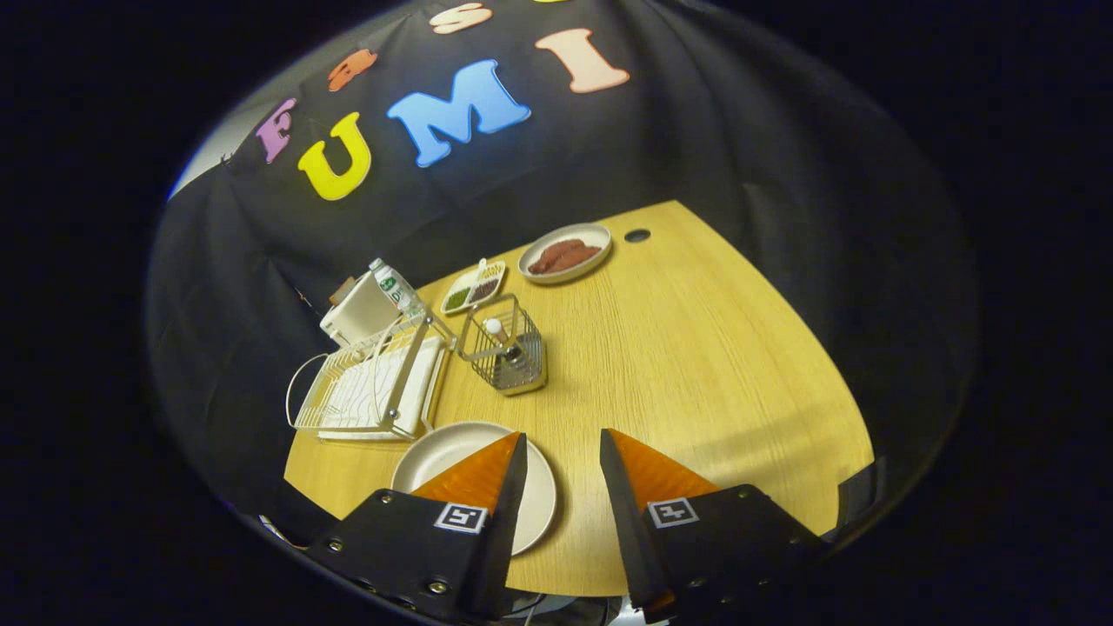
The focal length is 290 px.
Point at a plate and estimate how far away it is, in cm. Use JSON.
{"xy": [593, 233], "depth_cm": 59.6}
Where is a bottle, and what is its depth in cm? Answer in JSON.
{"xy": [396, 288], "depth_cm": 56.8}
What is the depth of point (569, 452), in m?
0.262
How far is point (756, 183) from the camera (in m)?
0.528
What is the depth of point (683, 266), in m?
0.420
